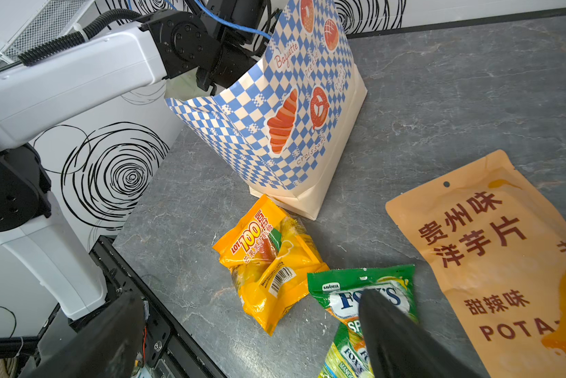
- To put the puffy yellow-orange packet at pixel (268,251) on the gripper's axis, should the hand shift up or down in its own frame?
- down
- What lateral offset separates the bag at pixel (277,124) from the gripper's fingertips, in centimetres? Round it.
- right by 3 cm
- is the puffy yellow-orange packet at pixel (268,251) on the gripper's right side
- yes
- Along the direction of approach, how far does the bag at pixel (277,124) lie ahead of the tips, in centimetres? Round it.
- about 20 cm
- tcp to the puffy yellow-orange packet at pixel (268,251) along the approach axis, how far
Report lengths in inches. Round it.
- about 8 in
